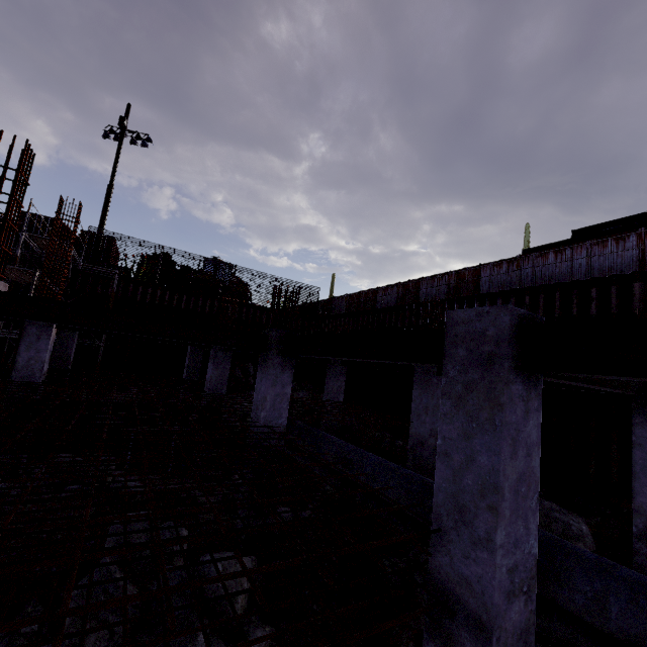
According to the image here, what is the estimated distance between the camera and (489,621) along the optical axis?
7.85 ft

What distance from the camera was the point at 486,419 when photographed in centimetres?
268

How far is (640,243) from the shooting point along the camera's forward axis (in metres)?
11.4

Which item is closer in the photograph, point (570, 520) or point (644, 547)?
point (644, 547)

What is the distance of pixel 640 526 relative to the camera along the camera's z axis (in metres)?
5.29

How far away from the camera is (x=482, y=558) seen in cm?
251

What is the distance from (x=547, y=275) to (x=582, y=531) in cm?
1051

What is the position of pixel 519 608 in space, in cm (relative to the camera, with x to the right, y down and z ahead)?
(154, 224, 254)

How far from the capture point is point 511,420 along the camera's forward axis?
8.61 feet

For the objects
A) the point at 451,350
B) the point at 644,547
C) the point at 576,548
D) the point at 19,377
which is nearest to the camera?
the point at 451,350

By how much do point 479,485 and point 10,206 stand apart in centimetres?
714

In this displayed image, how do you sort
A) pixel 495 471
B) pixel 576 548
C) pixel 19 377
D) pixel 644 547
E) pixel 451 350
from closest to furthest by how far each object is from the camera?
pixel 495 471 < pixel 451 350 < pixel 576 548 < pixel 644 547 < pixel 19 377

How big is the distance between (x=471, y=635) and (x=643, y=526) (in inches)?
197

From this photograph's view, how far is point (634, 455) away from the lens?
5500 mm

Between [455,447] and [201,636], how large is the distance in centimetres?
384

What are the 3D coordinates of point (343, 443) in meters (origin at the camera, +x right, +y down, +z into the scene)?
(0.48, 2.91, 7.86)

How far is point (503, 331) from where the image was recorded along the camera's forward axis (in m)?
2.68

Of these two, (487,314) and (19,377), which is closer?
(487,314)

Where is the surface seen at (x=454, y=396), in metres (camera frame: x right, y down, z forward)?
(1.20, 0.67, 2.96)

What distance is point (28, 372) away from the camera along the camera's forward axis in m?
8.61

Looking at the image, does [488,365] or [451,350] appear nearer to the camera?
[488,365]

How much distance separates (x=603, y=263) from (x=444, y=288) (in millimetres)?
7189

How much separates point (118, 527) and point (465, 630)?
5517mm
